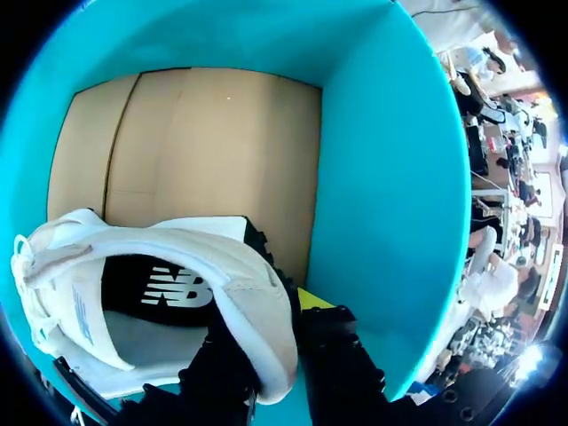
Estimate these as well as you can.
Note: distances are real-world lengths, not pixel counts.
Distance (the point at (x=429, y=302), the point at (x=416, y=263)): 1.8 cm.
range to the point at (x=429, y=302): 5.2 cm.
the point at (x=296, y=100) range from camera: 16.2 cm.
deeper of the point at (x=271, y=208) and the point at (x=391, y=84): The point at (x=271, y=208).
